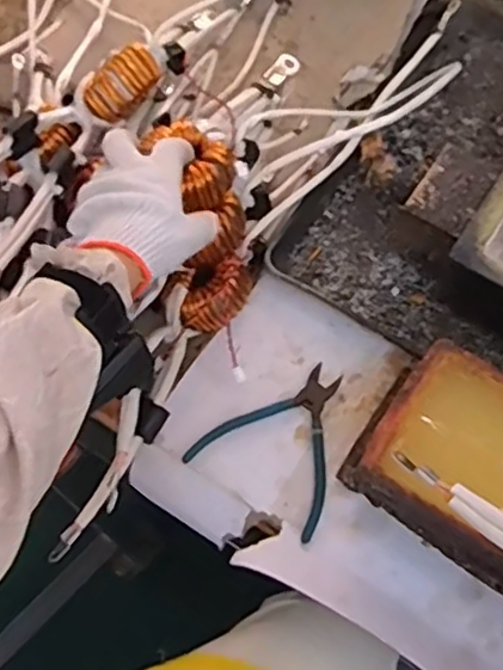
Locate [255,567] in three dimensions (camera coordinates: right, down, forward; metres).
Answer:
(0.003, 0.178, 0.531)

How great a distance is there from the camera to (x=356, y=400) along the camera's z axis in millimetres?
618

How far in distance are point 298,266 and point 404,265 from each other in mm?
99

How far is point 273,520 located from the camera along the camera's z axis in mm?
572

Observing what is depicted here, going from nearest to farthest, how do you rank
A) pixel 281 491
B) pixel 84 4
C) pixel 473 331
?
pixel 281 491 → pixel 473 331 → pixel 84 4

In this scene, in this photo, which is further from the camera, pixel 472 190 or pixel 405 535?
pixel 472 190

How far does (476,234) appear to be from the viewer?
23.26 inches

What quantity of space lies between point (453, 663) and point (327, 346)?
0.927 ft

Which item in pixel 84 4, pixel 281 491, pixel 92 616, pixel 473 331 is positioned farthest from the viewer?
pixel 92 616

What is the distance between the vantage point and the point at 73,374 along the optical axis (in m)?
0.416

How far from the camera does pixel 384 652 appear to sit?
1.946 ft

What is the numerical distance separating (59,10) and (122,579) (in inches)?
34.93

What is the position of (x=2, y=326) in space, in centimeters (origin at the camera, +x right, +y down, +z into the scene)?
(-12.8, -0.3, 38.0)

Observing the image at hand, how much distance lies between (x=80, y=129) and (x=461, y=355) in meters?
0.398

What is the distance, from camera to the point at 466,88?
773mm

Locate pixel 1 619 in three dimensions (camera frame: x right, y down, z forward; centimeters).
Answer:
(-38.5, 44.0, 108.1)

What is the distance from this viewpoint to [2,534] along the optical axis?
0.373m

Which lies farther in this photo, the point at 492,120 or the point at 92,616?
the point at 92,616

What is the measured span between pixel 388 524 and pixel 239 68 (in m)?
0.526

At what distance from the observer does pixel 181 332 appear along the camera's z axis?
635mm

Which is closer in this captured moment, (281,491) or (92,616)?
(281,491)

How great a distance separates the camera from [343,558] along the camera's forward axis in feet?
1.807

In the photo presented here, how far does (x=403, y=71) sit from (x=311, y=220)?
168 millimetres
